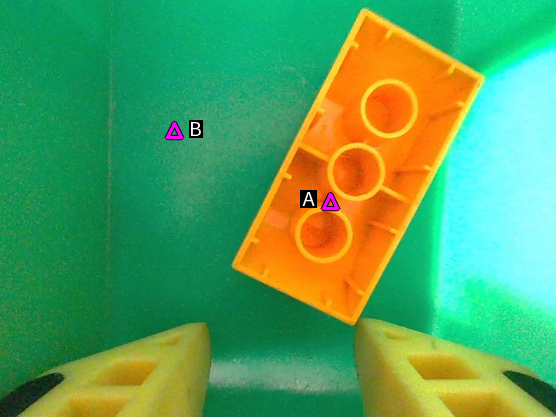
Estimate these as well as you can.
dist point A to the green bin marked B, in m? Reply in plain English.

It comes to 0.049 m.

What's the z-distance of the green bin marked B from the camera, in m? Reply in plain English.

0.097 m or so.

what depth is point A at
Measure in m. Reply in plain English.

It's about 0.086 m away.

